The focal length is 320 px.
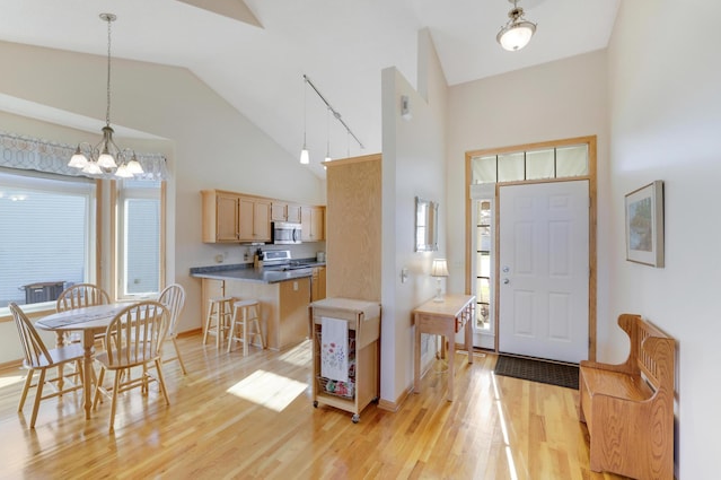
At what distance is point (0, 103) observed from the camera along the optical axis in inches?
126

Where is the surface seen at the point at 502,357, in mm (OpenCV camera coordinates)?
(1719, 1421, 3873)

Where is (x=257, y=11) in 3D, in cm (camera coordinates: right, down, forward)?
(-108, -240, 337)

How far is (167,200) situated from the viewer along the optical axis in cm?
455

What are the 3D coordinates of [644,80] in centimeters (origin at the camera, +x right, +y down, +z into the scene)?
(200, -112, 226)

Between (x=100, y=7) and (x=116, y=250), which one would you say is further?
(x=116, y=250)

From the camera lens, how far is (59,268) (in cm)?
391

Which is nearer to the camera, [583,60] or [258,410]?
[258,410]

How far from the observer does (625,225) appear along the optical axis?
2703 millimetres

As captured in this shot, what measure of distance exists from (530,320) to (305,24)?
13.8 ft

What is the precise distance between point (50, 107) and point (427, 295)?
446 centimetres

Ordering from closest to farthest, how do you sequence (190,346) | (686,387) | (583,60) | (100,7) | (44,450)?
1. (686,387)
2. (44,450)
3. (100,7)
4. (583,60)
5. (190,346)

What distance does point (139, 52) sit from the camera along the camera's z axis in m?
3.75

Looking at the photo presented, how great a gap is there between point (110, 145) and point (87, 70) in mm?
1486

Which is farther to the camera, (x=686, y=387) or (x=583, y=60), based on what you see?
(x=583, y=60)

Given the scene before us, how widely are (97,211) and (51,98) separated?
1395 mm

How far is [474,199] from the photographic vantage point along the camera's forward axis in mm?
4080

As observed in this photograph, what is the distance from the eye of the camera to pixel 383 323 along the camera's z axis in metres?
2.75

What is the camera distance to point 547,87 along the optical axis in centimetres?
366

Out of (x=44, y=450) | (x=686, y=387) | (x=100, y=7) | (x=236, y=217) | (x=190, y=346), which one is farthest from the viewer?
(x=236, y=217)

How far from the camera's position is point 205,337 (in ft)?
13.8

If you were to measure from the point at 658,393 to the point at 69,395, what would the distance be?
14.8ft

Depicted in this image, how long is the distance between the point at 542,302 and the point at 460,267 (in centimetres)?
99
